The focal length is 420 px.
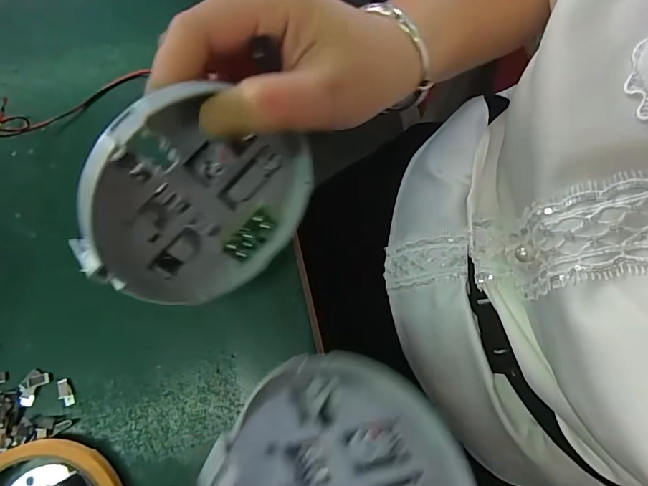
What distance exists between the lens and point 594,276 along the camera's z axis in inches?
6.88

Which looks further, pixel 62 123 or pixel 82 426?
pixel 62 123

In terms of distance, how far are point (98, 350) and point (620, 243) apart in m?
0.279

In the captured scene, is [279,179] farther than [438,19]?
No

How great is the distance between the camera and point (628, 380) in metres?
0.166

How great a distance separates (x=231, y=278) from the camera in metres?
0.229

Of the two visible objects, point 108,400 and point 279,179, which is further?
point 108,400

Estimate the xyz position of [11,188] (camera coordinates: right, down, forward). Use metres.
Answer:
(-0.205, -0.036, 0.273)

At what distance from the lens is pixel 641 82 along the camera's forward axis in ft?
0.547

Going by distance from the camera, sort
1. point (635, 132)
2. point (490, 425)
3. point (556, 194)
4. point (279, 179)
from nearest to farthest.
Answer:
point (635, 132) → point (556, 194) → point (279, 179) → point (490, 425)

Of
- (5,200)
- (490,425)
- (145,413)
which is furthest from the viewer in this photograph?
(490,425)

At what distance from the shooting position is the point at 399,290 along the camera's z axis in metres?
0.344

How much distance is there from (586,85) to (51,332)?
12.35 inches

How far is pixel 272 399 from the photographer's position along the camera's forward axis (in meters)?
0.183

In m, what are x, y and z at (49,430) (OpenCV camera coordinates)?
(-0.155, 0.106, 0.235)

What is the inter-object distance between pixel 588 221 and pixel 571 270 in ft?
0.073

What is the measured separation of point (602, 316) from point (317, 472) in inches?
5.16

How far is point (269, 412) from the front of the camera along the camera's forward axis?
0.178m

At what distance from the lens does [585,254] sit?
0.178m

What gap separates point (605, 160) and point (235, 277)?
185 mm

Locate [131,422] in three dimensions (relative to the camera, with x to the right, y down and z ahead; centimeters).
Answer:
(-11.1, 10.4, 24.0)

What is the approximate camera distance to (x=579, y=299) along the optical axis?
0.577 ft

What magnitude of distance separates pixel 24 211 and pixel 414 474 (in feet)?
0.913
